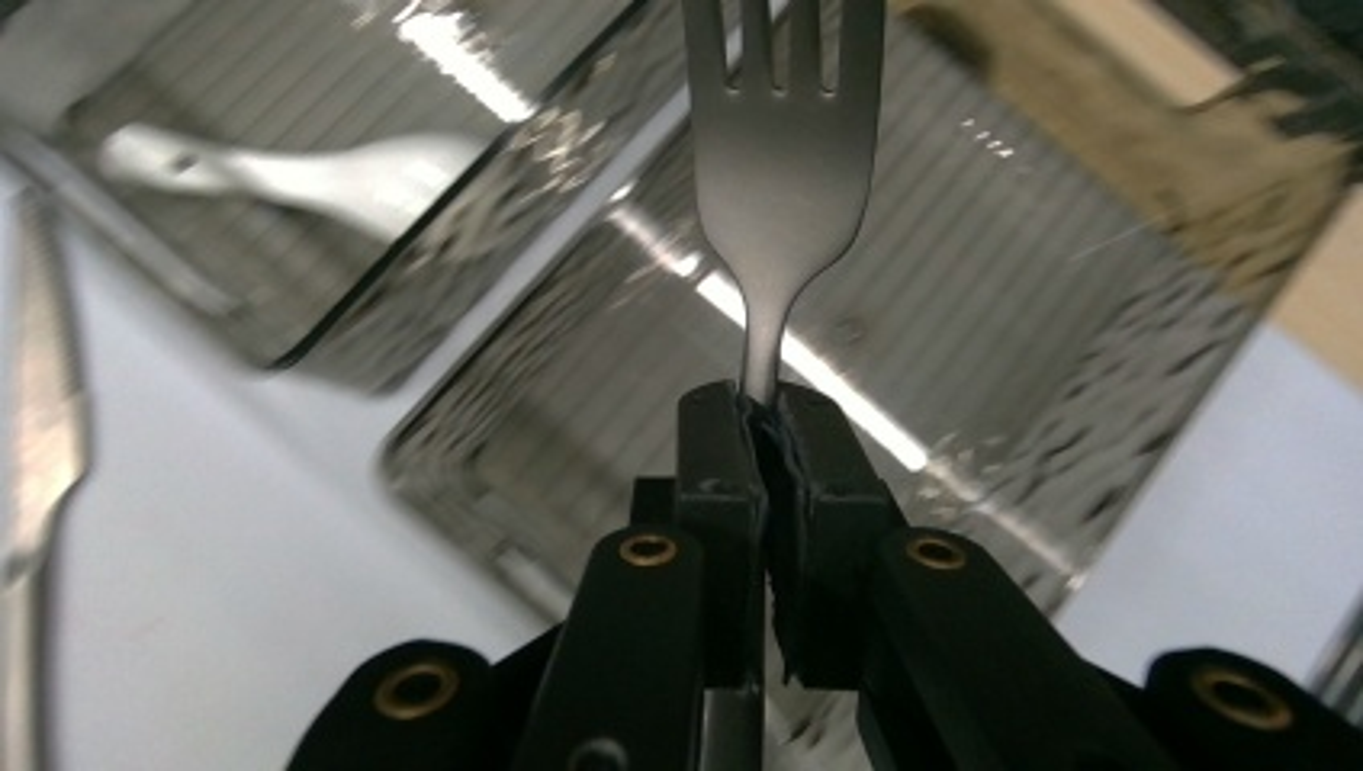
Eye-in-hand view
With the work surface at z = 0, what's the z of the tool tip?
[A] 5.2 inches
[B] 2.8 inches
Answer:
A
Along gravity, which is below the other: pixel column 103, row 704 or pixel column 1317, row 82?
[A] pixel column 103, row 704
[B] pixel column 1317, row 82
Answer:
A
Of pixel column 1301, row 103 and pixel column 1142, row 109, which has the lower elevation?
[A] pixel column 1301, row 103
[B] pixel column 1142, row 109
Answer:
B
